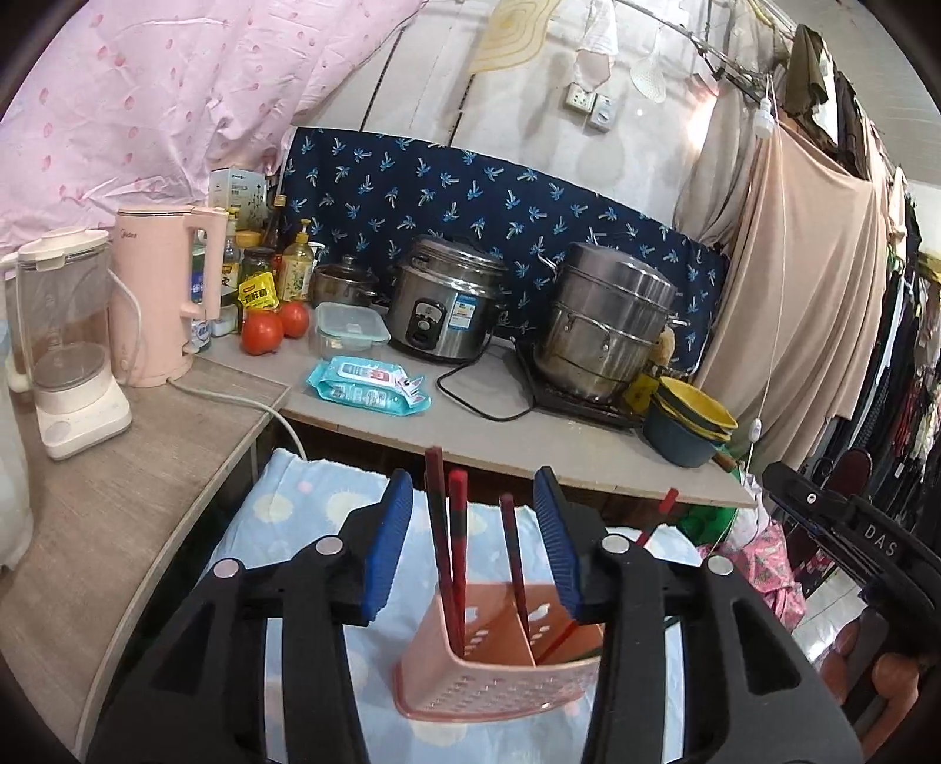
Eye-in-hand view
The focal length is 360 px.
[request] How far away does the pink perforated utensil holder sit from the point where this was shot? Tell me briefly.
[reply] Maybe 150 millimeters.
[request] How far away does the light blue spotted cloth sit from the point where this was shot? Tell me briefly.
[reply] Maybe 352 millimeters.
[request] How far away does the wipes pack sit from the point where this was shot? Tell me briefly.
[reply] Maybe 548 millimeters.
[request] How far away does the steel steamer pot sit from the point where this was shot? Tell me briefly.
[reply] Maybe 686 millimeters.
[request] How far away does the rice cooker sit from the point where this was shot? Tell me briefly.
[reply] Maybe 742 millimeters.
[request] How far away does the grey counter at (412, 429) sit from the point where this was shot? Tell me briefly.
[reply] Maybe 549 millimeters.
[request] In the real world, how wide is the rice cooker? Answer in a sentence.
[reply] I'd say 242 millimeters.
